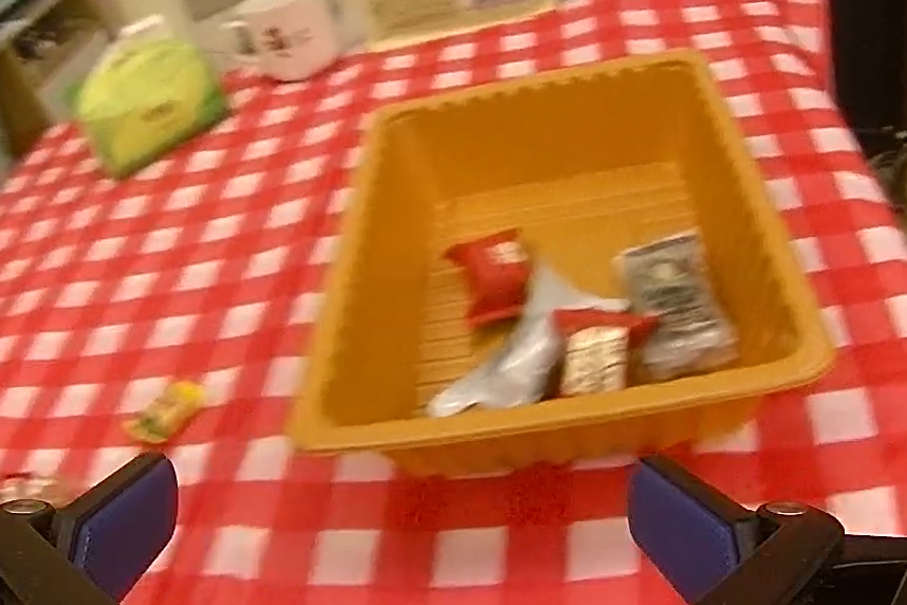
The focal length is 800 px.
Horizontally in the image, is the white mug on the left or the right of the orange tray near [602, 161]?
left

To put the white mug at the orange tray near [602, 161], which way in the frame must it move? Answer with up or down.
down

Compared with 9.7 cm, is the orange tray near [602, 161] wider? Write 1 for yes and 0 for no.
1

